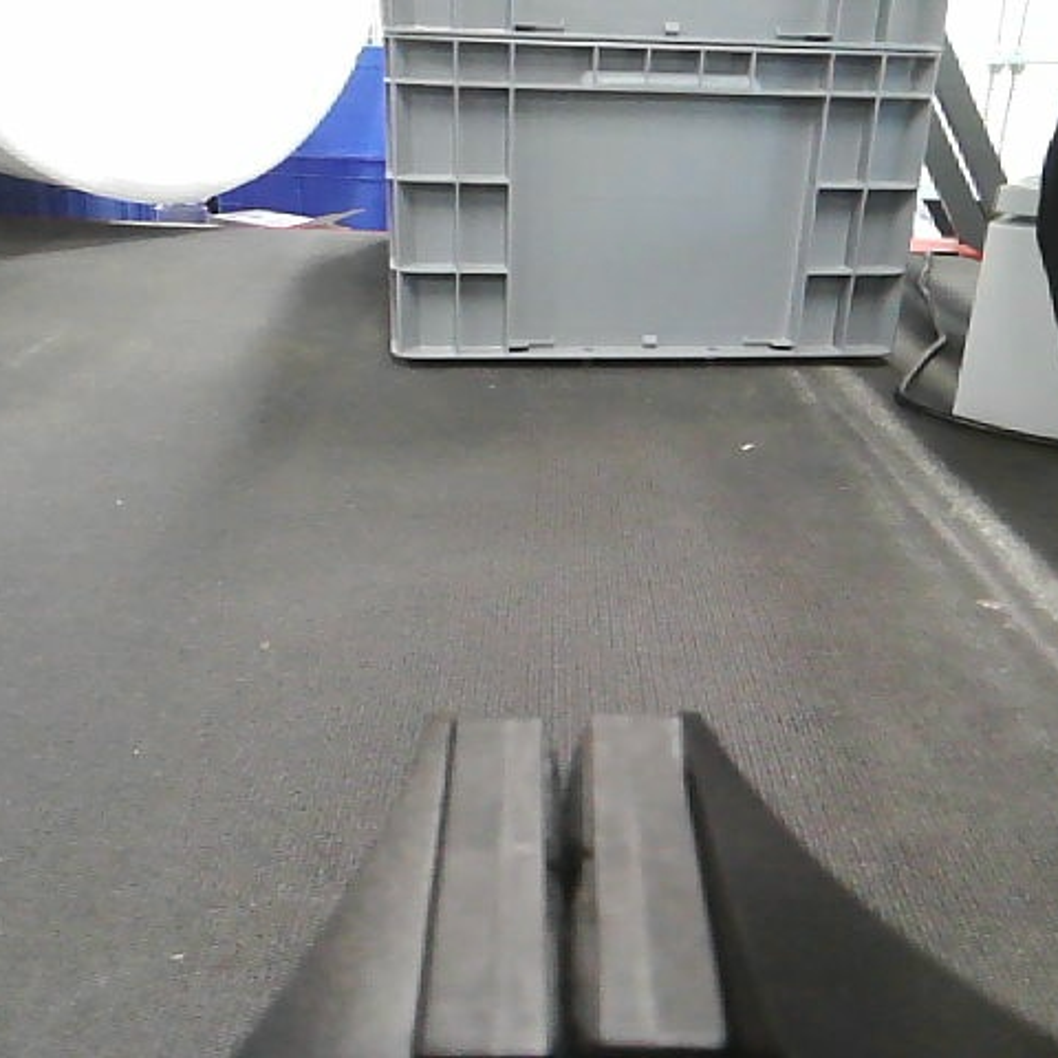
[INFO] the grey crate @ x=605, y=199 estimated length: 38 centimeters
[INFO] width of the grey crate @ x=605, y=199 in scene: 22 centimeters
[INFO] range to the grey crate @ x=605, y=199: 79 centimeters
